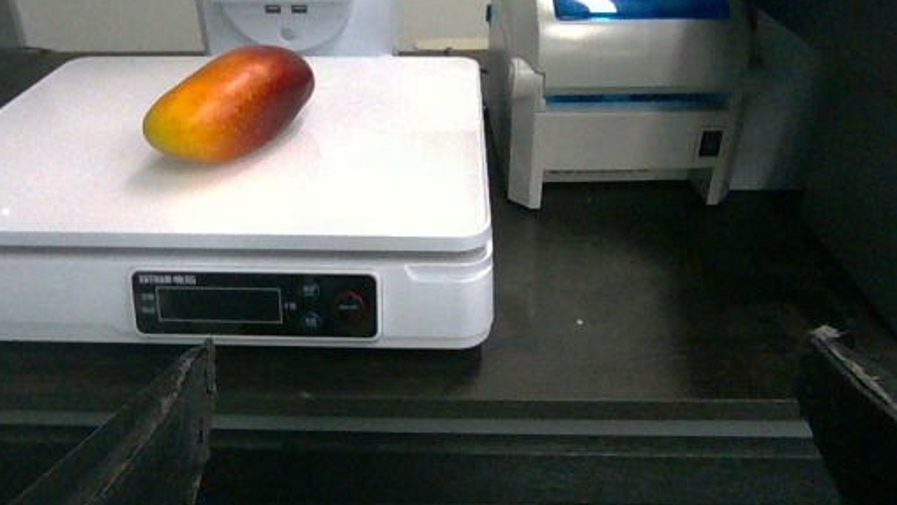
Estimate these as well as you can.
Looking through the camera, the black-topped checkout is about 40.5 cm away.
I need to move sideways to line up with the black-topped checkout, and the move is 8.7 cm to the right.
